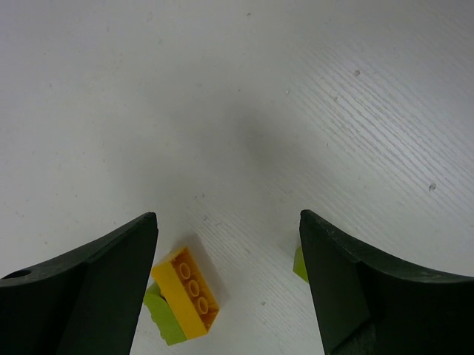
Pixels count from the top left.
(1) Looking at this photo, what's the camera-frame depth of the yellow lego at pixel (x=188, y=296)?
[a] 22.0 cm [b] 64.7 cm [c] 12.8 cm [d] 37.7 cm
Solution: [a] 22.0 cm
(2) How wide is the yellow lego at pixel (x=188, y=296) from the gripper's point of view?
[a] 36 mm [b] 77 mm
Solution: [a] 36 mm
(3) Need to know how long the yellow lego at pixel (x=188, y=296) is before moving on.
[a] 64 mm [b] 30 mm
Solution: [a] 64 mm
